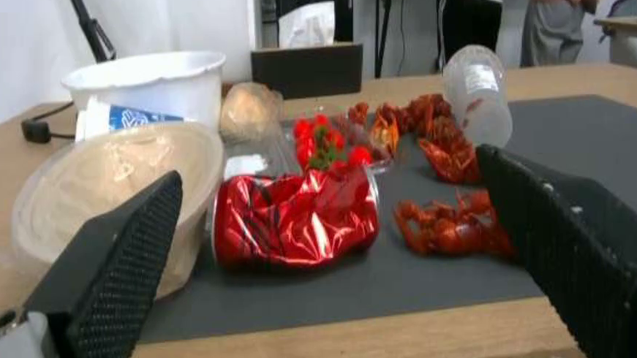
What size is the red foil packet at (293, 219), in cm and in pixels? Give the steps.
Actual size ≈ 12.6 cm
Edge pixels: (211, 227), (376, 213)
Size in the image = √((376 - 211)² + (227 - 213)²) = 166 px
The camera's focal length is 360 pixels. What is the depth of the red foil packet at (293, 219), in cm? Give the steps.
Distance = focal length × actual size / size in the image = 360 × 12.6 / 166 = 27.3 cm
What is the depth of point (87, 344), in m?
0.068
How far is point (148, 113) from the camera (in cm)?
40.5
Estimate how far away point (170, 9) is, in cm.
76.1
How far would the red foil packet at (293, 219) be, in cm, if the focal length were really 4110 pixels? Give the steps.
Distance = focal length × actual size / size in the image = 4110 × 12.6 / 166 = 312.0 cm
